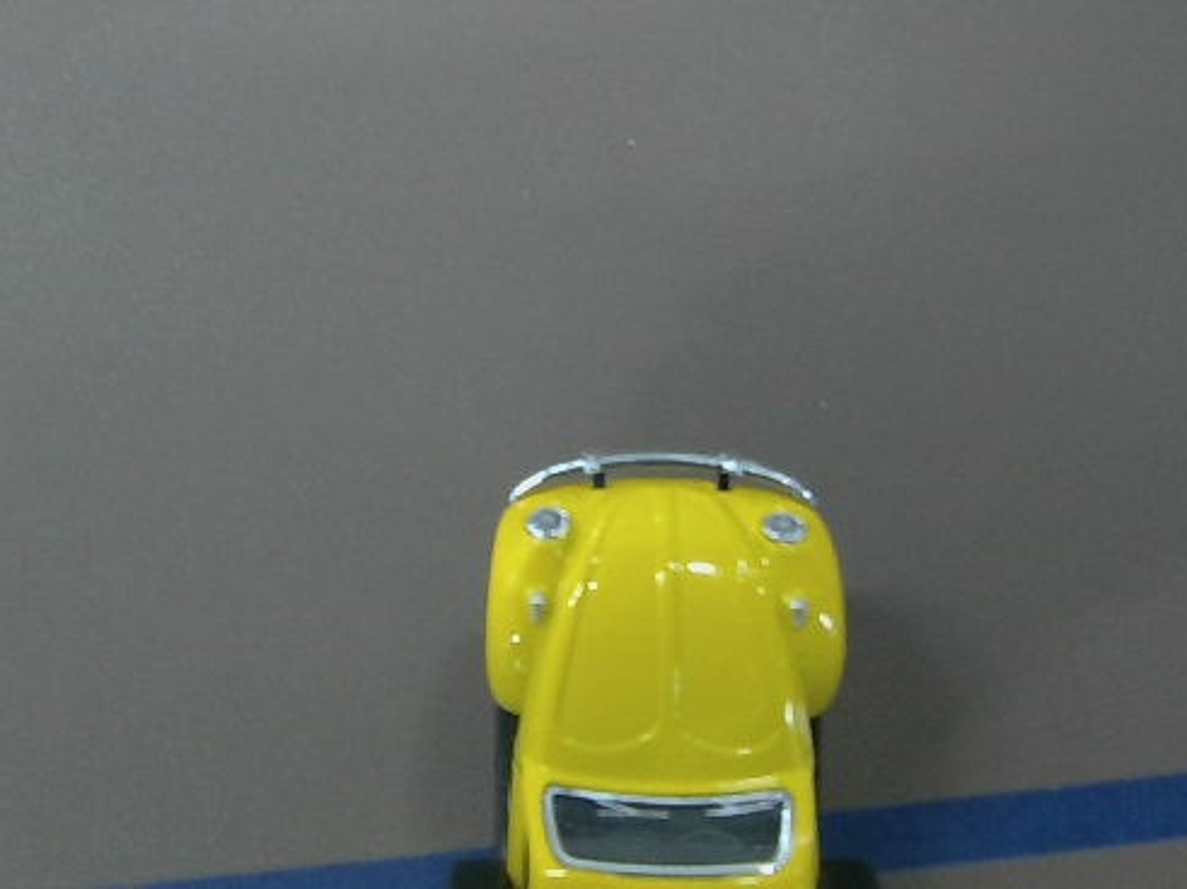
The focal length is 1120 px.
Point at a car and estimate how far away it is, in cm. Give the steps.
Position in the image: (666, 605)
Edge pixels: (487, 670), (842, 670)
Size in pixels = 842 - 487 = 355 px
Physical size: about 4.7 cm
Depth = focal length * physical size / size in pixels = 1120 * 4.7 / 355 = 14.8 cm
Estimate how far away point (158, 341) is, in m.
0.20
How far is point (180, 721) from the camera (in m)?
0.19
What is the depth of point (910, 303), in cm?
20.7
